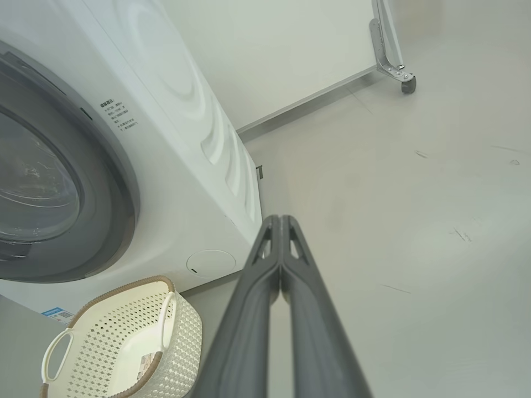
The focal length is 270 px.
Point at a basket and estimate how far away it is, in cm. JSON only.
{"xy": [133, 351], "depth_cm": 65.1}
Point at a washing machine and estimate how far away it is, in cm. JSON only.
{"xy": [88, 194], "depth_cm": 43.7}
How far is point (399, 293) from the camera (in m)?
0.505
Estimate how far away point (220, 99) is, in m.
1.031
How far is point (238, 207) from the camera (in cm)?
61.8
